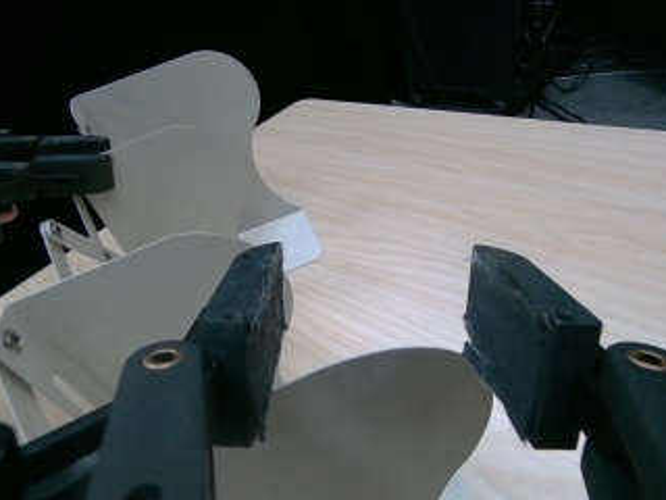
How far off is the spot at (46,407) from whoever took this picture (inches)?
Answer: about 13.5 in
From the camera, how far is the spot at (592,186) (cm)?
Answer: about 37.2 cm
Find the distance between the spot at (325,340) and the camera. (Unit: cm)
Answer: about 32.1 cm
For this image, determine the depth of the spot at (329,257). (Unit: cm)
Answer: about 39.2 cm
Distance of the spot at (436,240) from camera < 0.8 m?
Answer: yes
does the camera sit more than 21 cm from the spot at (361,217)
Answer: yes
